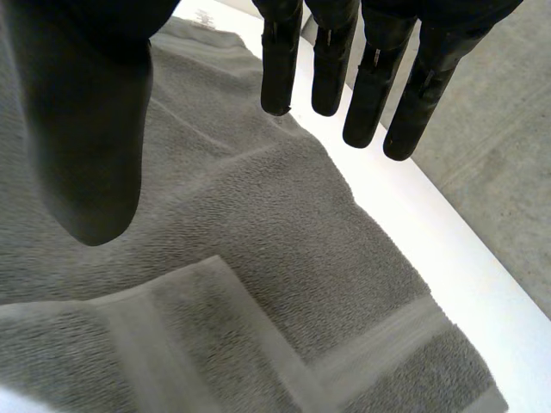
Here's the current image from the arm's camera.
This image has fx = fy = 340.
pixel of the towel: column 259, row 224
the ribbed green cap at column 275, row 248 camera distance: can't see any ribbed green cap
